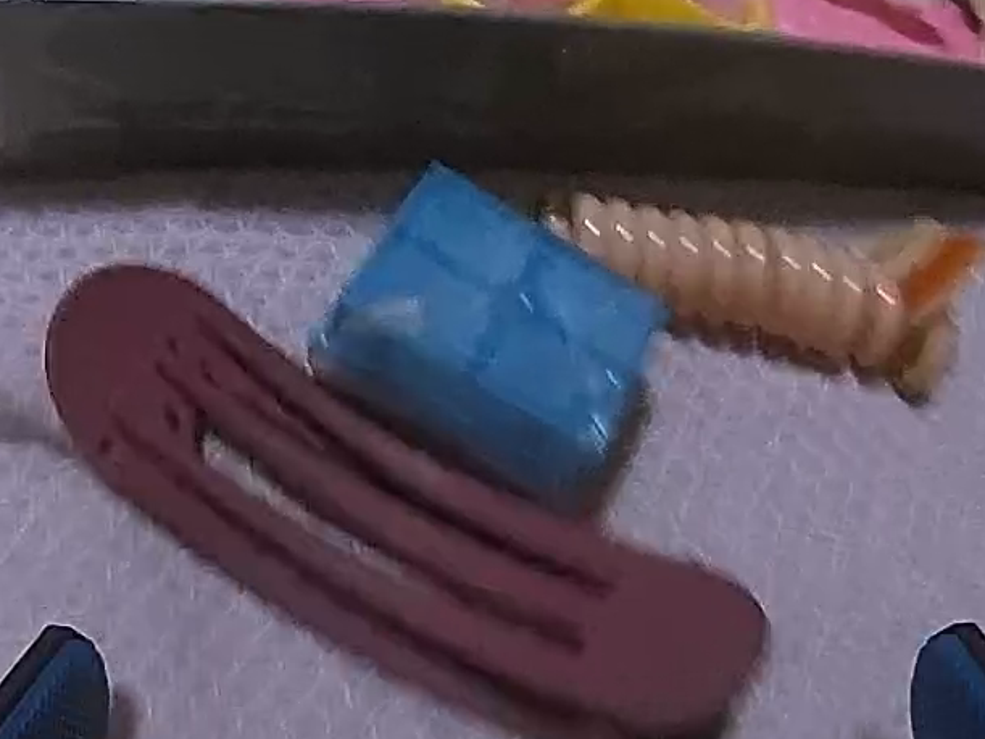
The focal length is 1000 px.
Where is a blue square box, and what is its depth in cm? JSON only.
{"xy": [473, 326], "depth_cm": 13.4}
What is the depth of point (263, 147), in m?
0.159
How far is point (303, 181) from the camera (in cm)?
16.4
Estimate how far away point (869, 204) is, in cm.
18.9
